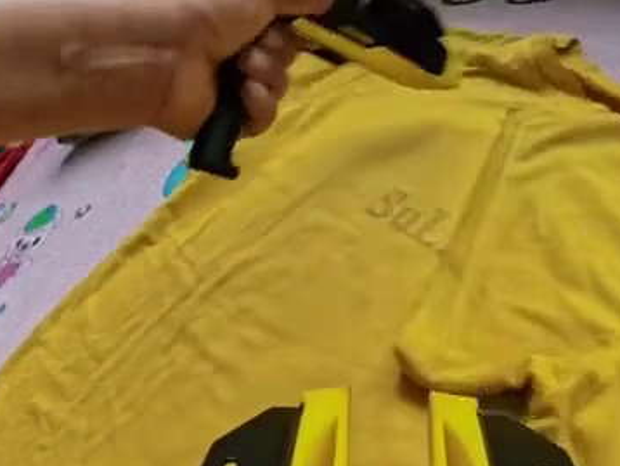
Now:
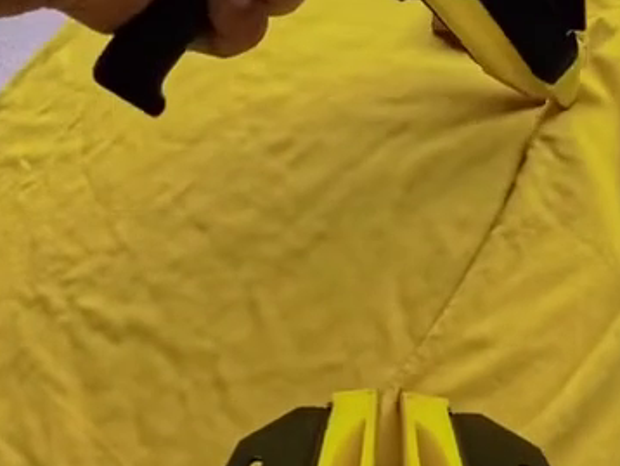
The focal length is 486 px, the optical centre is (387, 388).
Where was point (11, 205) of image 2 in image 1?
[28, 462]
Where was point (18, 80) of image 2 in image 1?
[56, 316]
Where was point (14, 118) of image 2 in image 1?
[45, 362]
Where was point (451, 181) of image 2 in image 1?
out of view
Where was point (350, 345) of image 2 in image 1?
out of view
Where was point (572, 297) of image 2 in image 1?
out of view
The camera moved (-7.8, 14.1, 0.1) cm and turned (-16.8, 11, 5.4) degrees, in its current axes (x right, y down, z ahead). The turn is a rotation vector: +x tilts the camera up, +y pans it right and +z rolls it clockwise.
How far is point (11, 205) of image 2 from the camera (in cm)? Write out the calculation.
Same point in image 1: (28, 462)
Lens distortion: too large to triangulate
Depth by eye ≈ 29.1 cm
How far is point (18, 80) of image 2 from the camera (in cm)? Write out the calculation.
Same point in image 1: (56, 316)
Lens distortion: too large to triangulate
Depth by eye ≈ 32.4 cm
